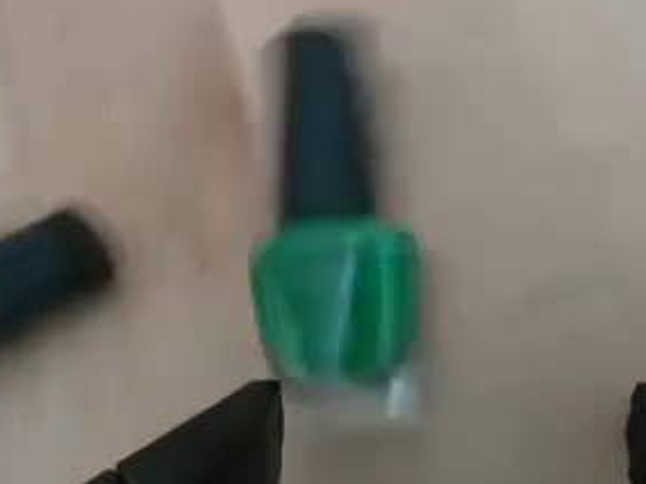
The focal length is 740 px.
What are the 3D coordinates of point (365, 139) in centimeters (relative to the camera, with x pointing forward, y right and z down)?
(10.0, 0.6, -1.4)

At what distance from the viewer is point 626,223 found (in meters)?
0.091

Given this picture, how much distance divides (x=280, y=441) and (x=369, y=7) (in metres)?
0.063

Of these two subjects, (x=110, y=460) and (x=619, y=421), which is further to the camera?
(x=110, y=460)

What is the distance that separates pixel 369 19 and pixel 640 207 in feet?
0.151

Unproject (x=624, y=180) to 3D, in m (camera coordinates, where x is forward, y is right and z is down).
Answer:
(0.092, 0.039, -0.008)

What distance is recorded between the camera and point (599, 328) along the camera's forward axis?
0.090m

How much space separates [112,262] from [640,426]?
8.0cm

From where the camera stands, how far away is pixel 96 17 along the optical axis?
0.123m

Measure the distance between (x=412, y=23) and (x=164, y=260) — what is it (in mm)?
50

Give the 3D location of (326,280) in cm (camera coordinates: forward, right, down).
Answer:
(9.2, 0.1, 0.5)

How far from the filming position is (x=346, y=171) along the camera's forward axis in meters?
0.097

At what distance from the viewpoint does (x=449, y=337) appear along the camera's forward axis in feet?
0.318

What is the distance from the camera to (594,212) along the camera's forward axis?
9.2 cm

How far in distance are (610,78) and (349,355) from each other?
49 millimetres

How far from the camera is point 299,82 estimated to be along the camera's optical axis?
0.332 ft

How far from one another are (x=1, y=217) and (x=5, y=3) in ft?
0.120

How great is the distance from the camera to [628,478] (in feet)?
0.286

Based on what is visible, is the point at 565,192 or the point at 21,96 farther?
the point at 21,96

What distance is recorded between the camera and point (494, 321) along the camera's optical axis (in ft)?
0.312
